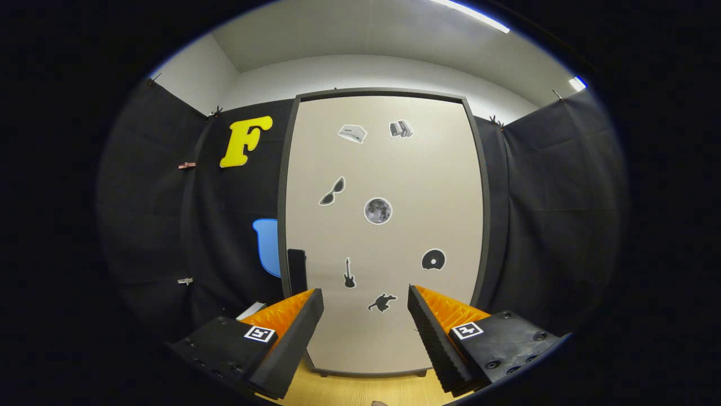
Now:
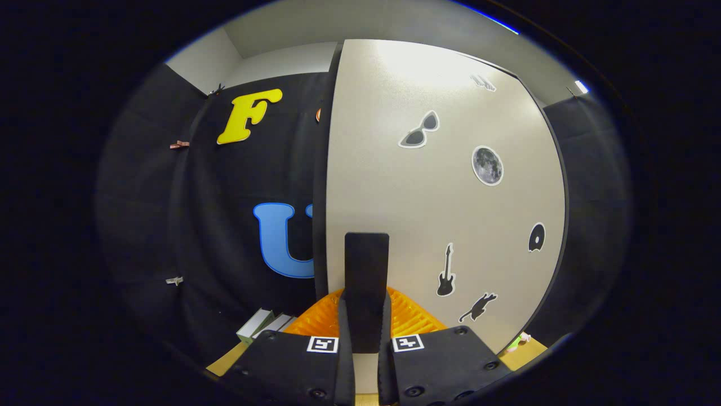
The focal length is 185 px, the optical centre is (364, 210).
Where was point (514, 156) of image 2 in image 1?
[407, 203]
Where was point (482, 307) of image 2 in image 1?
[385, 303]
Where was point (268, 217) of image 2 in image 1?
[264, 230]
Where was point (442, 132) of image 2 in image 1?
[345, 192]
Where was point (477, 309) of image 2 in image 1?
[381, 304]
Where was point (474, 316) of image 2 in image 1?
[381, 308]
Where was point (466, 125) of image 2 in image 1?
[365, 186]
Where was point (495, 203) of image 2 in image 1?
[382, 238]
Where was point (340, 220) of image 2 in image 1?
[289, 246]
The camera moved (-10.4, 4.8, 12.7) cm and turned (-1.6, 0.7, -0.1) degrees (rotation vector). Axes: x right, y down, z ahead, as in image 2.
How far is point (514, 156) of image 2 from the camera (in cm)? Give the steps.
Match in image 1: (407, 203)
Lens distortion: too large to triangulate
Depth ≈ 14.6 cm
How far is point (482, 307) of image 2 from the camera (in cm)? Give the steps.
Match in image 1: (385, 303)
Lens distortion: too large to triangulate
Depth ≈ 14.8 cm
